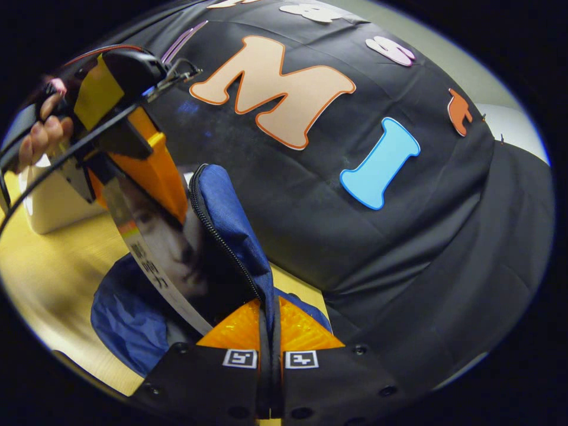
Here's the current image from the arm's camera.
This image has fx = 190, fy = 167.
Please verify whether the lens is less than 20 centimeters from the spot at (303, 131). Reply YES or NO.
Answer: NO
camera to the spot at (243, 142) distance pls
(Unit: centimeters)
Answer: 46.3 centimeters
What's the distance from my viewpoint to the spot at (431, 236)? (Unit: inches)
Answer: 21.5 inches
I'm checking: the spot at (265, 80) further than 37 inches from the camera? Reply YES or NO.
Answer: NO
